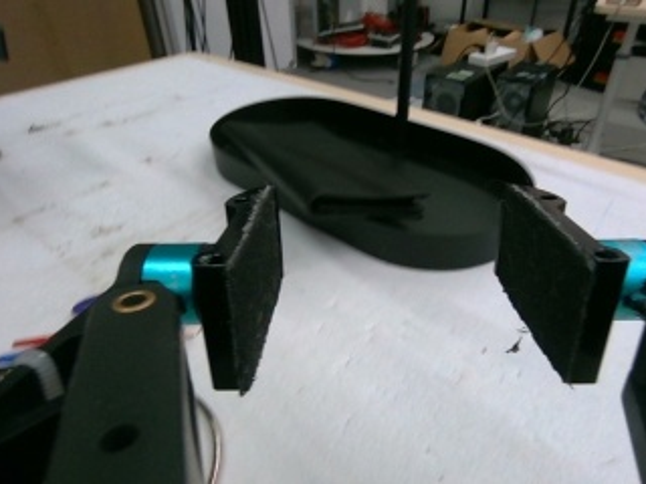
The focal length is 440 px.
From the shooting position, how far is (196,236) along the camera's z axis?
1.059 ft

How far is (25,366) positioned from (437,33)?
3.54m

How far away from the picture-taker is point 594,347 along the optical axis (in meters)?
0.08

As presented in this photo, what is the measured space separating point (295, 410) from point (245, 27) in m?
1.46

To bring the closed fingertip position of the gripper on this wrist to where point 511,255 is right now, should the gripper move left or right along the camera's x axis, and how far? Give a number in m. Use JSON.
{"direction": "right", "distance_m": 0.031}

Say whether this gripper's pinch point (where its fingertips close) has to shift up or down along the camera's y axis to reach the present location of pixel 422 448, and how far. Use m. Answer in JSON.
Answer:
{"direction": "down", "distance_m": 0.084}

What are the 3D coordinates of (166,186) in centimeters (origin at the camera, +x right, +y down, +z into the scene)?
(-13.2, -4.7, 38.4)

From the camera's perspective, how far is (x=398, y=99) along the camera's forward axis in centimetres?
38.3

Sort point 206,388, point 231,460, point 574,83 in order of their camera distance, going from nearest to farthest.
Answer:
point 231,460, point 206,388, point 574,83

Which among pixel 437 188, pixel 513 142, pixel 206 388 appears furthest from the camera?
pixel 513 142

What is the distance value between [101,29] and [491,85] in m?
1.55

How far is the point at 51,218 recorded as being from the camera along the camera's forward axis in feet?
1.15

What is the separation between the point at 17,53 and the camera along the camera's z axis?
1658 millimetres

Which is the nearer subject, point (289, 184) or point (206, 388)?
point (206, 388)

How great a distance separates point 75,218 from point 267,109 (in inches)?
8.28

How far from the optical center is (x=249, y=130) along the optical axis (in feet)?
1.25

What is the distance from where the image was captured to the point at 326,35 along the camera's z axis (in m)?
2.92

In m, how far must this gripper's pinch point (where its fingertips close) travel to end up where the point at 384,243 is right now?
0.17

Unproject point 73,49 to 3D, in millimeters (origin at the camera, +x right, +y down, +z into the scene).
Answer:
(-961, -748, 1762)

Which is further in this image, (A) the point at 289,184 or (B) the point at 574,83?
(B) the point at 574,83

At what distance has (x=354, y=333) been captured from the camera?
243 millimetres

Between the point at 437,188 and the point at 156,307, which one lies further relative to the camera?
the point at 437,188

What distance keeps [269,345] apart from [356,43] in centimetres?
298.5

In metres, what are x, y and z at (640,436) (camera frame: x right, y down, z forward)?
(0.054, 0.033, 0.070)

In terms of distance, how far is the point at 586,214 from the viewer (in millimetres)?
328

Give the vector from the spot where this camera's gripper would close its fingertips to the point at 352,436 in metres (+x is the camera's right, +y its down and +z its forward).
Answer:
(-0.004, 0.081, 0.084)
